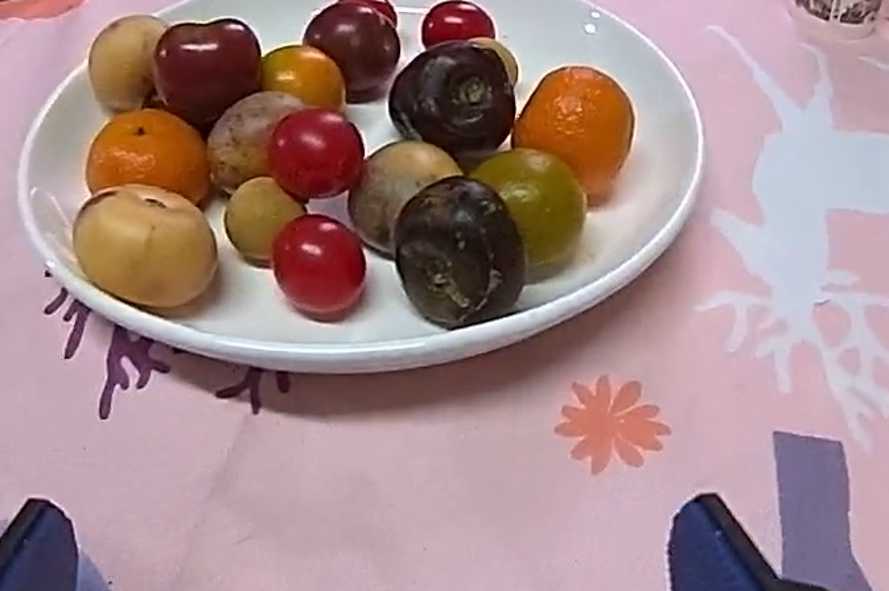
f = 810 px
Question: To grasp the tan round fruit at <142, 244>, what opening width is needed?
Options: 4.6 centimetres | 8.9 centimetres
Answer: 4.6 centimetres

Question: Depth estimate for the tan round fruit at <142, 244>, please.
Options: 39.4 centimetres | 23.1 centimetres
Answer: 23.1 centimetres

